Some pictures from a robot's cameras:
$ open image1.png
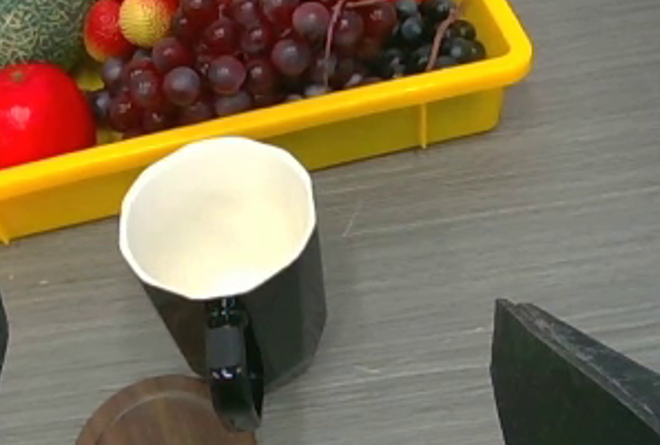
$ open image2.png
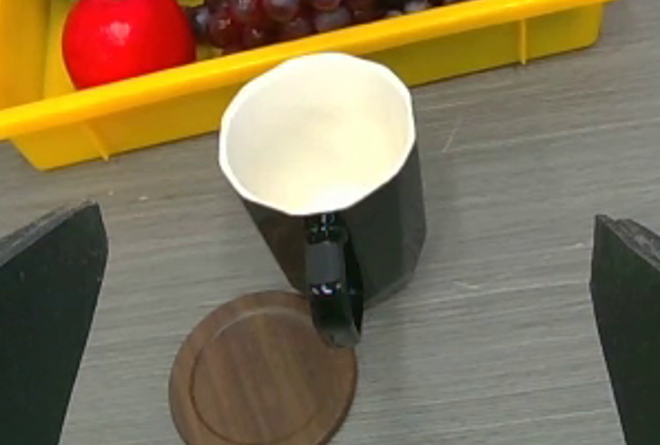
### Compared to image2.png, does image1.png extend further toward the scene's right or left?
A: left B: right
B

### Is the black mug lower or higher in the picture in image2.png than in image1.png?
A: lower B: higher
B

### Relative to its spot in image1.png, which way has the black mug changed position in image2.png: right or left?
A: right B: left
A

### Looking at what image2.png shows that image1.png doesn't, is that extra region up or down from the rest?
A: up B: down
B

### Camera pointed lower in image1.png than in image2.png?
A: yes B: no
B

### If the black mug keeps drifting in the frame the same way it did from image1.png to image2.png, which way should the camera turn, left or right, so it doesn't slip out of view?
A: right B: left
A

